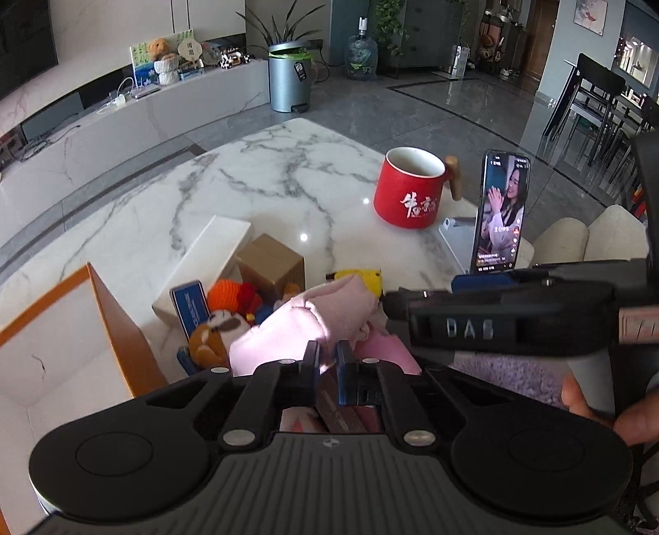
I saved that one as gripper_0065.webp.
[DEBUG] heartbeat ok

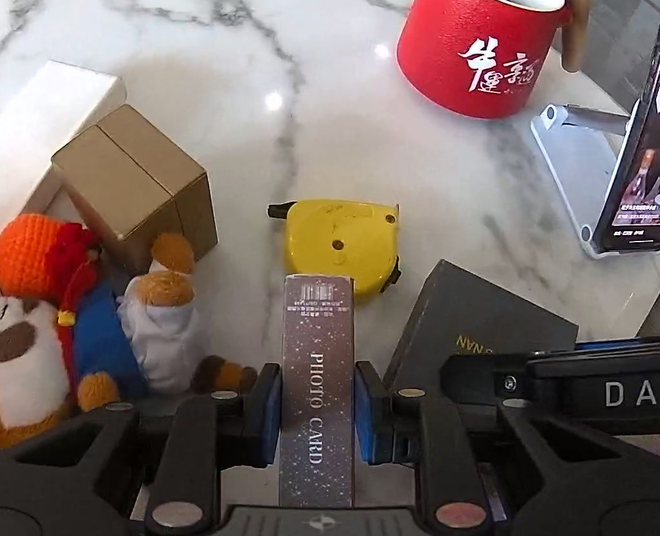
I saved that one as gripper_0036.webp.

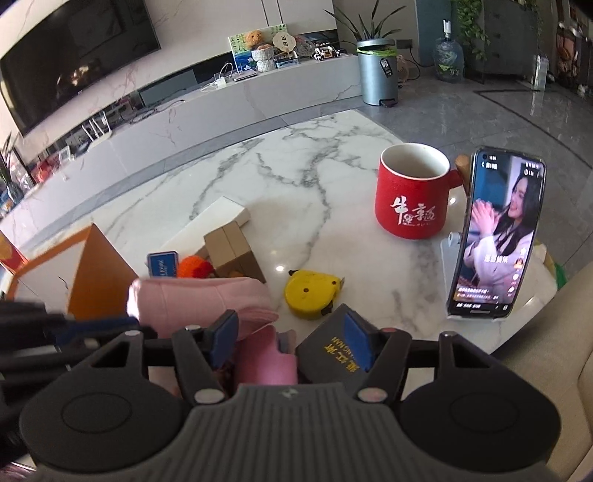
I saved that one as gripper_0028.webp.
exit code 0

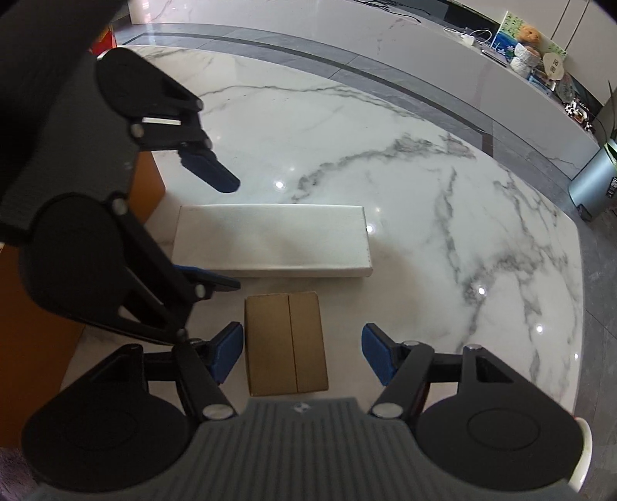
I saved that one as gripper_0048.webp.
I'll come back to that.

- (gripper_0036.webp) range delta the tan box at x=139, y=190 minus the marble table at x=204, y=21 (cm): -13.8
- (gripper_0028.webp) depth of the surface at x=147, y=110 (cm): 155.2
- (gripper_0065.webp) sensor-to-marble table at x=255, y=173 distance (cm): 50.7
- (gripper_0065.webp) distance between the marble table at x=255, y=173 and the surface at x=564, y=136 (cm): 313.9
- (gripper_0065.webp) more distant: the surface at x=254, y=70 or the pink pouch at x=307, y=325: surface at x=254, y=70
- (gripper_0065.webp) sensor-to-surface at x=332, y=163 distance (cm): 53.7
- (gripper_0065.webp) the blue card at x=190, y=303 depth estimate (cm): 28.9
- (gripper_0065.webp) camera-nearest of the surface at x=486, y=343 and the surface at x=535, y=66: surface at x=486, y=343
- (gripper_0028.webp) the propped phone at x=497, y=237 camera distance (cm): 18.9
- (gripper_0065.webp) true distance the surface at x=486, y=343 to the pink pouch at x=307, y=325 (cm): 9.4
